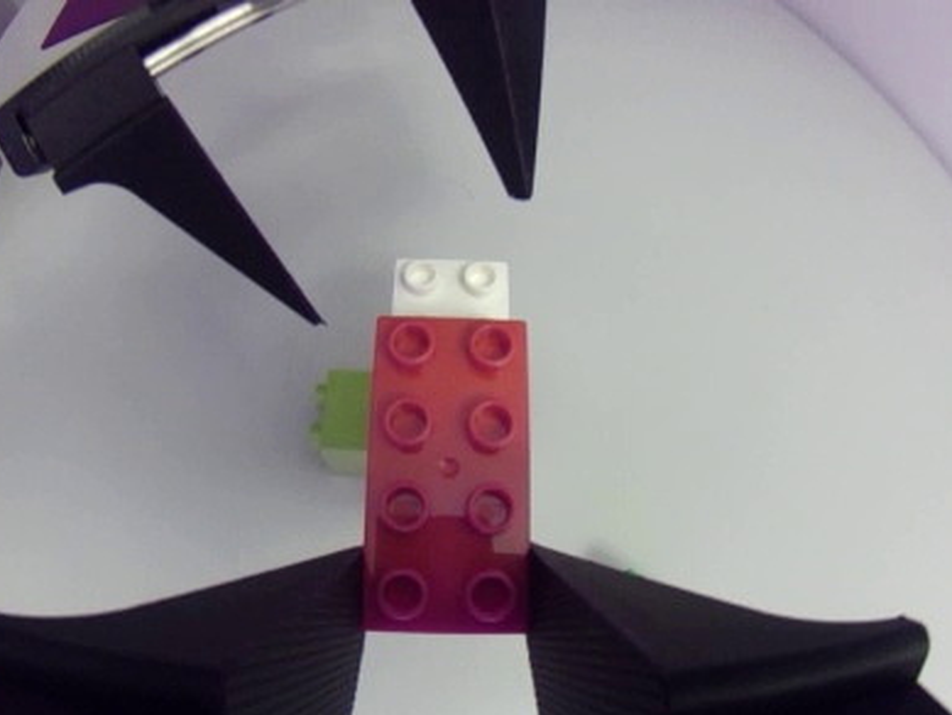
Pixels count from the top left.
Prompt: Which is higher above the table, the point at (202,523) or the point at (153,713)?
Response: The point at (153,713).

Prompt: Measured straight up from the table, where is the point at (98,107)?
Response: 15.2 centimeters.

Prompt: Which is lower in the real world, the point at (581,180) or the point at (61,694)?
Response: The point at (581,180).

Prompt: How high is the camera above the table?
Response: 21.1 centimeters.

